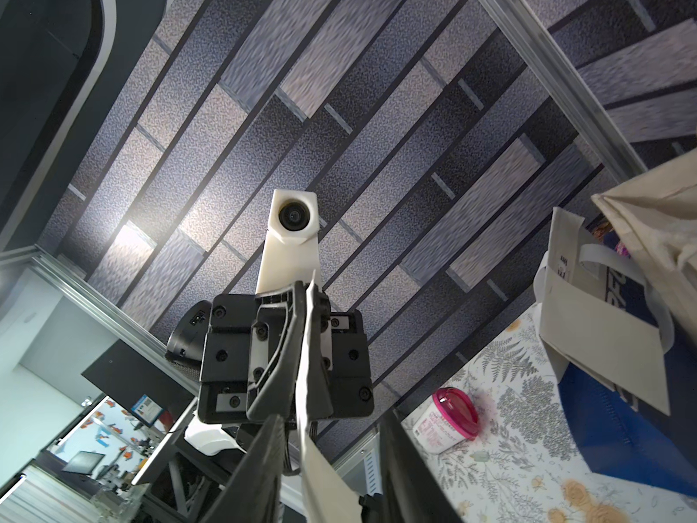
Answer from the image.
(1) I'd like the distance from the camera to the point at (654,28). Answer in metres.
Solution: It's about 0.448 m away.
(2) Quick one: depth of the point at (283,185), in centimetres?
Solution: 63.0 cm.
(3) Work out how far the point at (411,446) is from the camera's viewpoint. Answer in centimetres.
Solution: Roughly 7.9 cm.
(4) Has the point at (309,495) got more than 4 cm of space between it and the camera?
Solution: Yes
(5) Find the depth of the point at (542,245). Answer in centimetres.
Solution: Estimated at 70.5 cm.
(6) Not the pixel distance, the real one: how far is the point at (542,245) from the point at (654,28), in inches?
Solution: Somewhere around 14.8 in.
